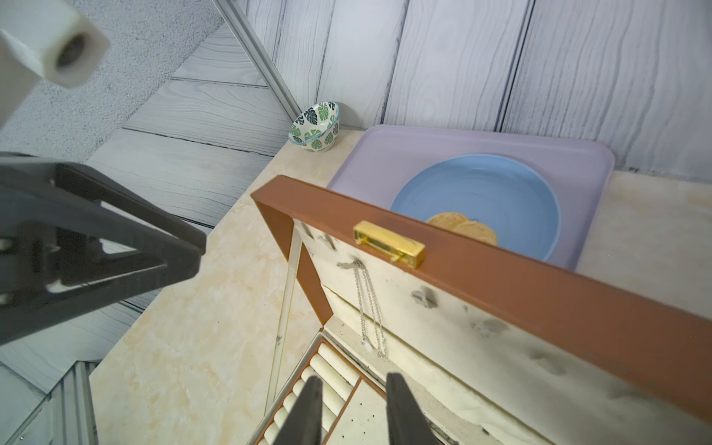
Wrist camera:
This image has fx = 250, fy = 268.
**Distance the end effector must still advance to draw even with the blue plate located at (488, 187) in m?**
Roughly 0.266 m

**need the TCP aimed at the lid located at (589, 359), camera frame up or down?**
Up

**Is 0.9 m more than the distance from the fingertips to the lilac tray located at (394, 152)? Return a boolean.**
True

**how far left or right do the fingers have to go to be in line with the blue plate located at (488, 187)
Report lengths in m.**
0.180 m to the right

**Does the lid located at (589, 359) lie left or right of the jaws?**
Right

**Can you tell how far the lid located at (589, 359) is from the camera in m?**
Roughly 0.069 m

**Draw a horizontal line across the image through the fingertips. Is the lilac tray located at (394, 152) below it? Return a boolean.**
False

